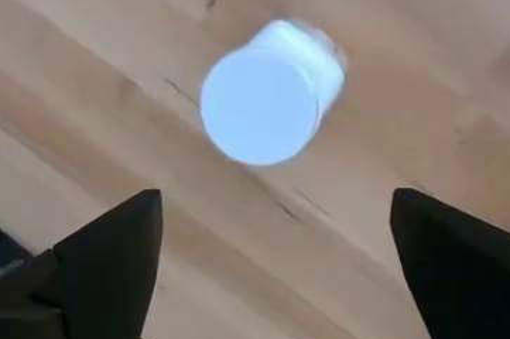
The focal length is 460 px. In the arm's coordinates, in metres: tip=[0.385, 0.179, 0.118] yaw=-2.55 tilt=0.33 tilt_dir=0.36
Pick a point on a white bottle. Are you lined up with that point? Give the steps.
White bottle: pixel (273, 82)
Spot straight below the gripper: (347, 107)
Error right in the picture ≈ -0.016 m
Error up in the picture ≈ 0.024 m
Picture right, in the arm's axes = (cos(yaw), sin(yaw)) = (cos(-2.55), sin(-2.55)) = (-0.830, -0.558)
Picture up, in the arm's axes = (-sin(yaw), cos(yaw)) = (0.558, -0.830)
Move = error right · picture right + error up · picture up = -0.016 · (-0.830, -0.558) + 0.024 · (0.558, -0.830) = (0.027, -0.011) m
Goal = tip + move = (0.385, 0.179) + (0.027, -0.011) = (0.412, 0.168) m
Distance to move = √(0.027² + (-0.011)²) = 0.029 m
Lined up (within 0.02 m)? 0.029 ≥ 0.02, so no
